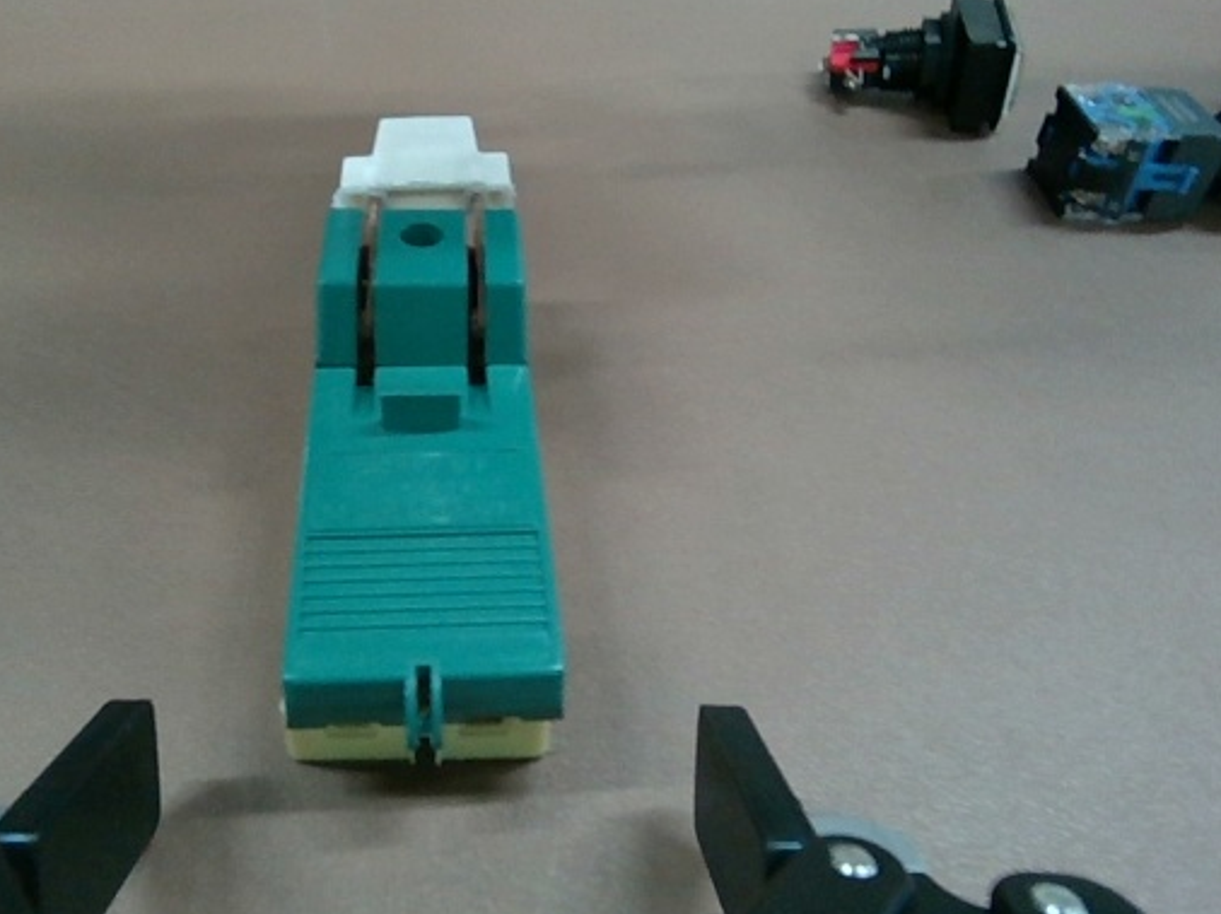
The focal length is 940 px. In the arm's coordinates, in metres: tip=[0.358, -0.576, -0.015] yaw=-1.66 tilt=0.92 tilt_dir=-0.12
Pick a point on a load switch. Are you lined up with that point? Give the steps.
Load switch: at (423, 514)
Going straight down, the gripper lands at: (426, 759)
Gap right in the image ≈ 0.000 m
Gap up in the image ≈ 0.026 m
Image right, in the arm's axes = (cos(yaw), sin(yaw)) = (cos(-1.66), sin(-1.66)) = (-0.089, -0.996)
Image up, in the arm's axes = (-sin(yaw), cos(yaw)) = (0.996, -0.089)
Move = gap right · image right + gap up · image up = 0.000 · (-0.089, -0.996) + 0.026 · (0.996, -0.089) = (0.026, -0.002) m
Target = tip + move = (0.358, -0.576) + (0.026, -0.002) = (0.384, -0.578) m
Distance to move = √(0.026² + (-0.002)²) = 0.026 m
Lined up (within 0.02 m)? 0.026 ≥ 0.02, so no
